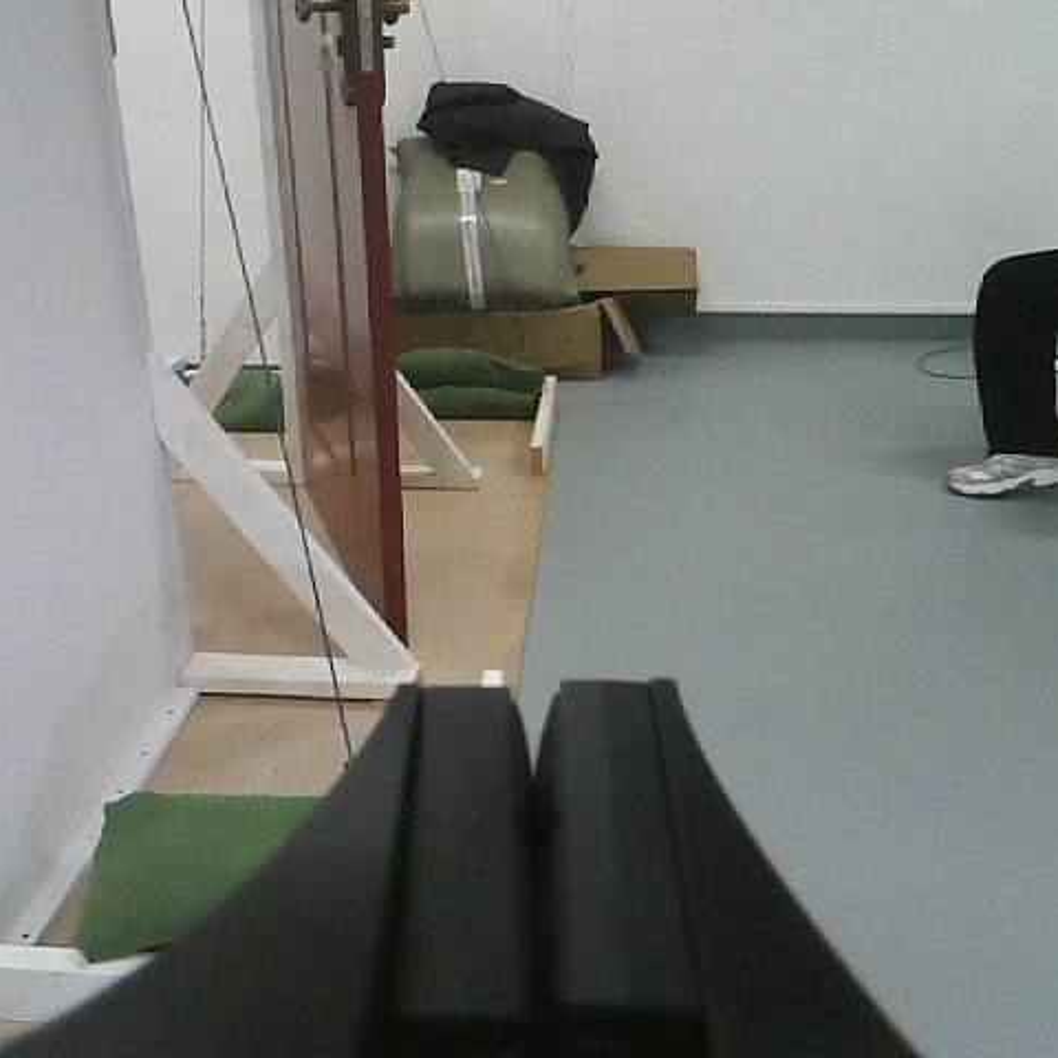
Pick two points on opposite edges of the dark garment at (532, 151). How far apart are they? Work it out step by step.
Physical size: about 60.6 cm
Edges: (431, 93), (589, 184)
Size in the image = sqrt((589 - 431)^2 + (184 - 93)^2) = 182 px
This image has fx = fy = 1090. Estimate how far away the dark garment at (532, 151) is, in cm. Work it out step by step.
Depth = focal length * physical size / size in the image = 1090 * 60.6 / 182 = 362.9 cm
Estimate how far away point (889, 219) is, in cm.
387.0
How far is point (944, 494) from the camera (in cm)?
264.8
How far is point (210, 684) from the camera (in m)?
1.775
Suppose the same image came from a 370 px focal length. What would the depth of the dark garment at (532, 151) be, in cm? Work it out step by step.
Depth = focal length * physical size / size in the image = 370 * 60.6 / 182 = 123.2 cm
